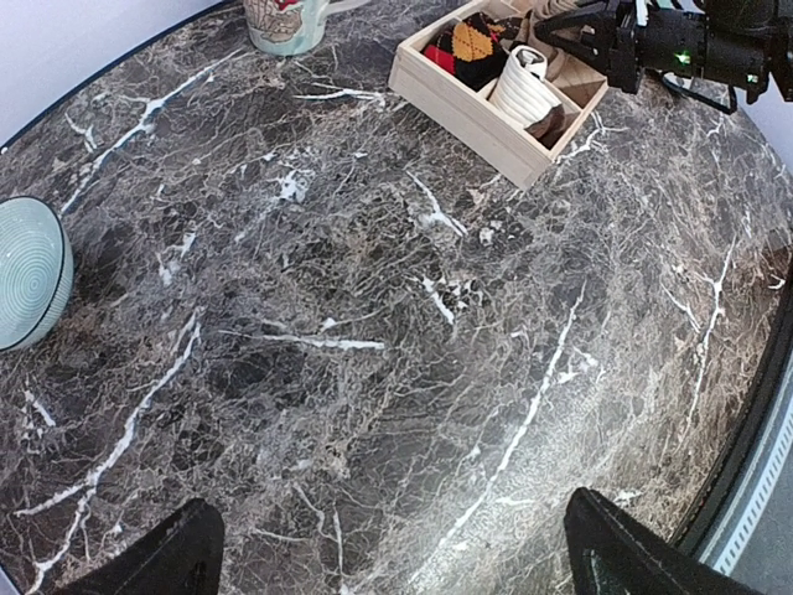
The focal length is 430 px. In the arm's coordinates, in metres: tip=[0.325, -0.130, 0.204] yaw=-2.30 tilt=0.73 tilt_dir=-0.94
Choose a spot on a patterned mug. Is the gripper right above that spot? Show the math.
Patterned mug: pixel (288, 27)
Spot straight below the gripper: (344, 460)
Offset right in the picture ≈ -0.061 m
Offset up in the picture ≈ 0.349 m
Picture right, in the arm's axes = (cos(yaw), sin(yaw)) = (cos(-2.30), sin(-2.30)) = (-0.666, -0.746)
Picture up, in the arm's axes = (-sin(yaw), cos(yaw)) = (0.746, -0.666)
Move = offset right · picture right + offset up · picture up = -0.061 · (-0.666, -0.746) + 0.349 · (0.746, -0.666) = (0.301, -0.187) m
Goal = tip + move = (0.325, -0.130) + (0.301, -0.187) = (0.626, -0.317) m
Distance to move = √(0.301² + (-0.187)²) = 0.354 m
Lined up (within 0.02 m)? 0.354 ≥ 0.02, so no
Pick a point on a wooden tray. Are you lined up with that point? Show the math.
Wooden tray: pixel (461, 108)
Spot straight below the gripper: (344, 460)
Offset right in the picture ≈ 0.089 m
Offset up in the picture ≈ 0.269 m
Picture right, in the arm's axes = (cos(yaw), sin(yaw)) = (cos(-2.30), sin(-2.30)) = (-0.666, -0.746)
Picture up, in the arm's axes = (-sin(yaw), cos(yaw)) = (0.746, -0.666)
Move = offset right · picture right + offset up · picture up = 0.089 · (-0.666, -0.746) + 0.269 · (0.746, -0.666) = (0.141, -0.246) m
Goal = tip + move = (0.325, -0.130) + (0.141, -0.246) = (0.466, -0.376) m
Distance to move = √(0.141² + (-0.246)²) = 0.284 m
Lined up (within 0.02 m)? 0.284 ≥ 0.02, so no
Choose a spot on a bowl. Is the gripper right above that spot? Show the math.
Bowl: pixel (37, 263)
Spot straight below the gripper: (344, 460)
Offset right in the picture ≈ -0.246 m
Offset up in the picture ≈ 0.129 m
Picture right, in the arm's axes = (cos(yaw), sin(yaw)) = (cos(-2.30), sin(-2.30)) = (-0.666, -0.746)
Picture up, in the arm's axes = (-sin(yaw), cos(yaw)) = (0.746, -0.666)
Move = offset right · picture right + offset up · picture up = -0.246 · (-0.666, -0.746) + 0.129 · (0.746, -0.666) = (0.260, 0.098) m
Goal = tip + move = (0.325, -0.130) + (0.260, 0.098) = (0.585, -0.032) m
Distance to move = √(0.260² + 0.098²) = 0.278 m
Lined up (within 0.02 m)? 0.278 ≥ 0.02, so no
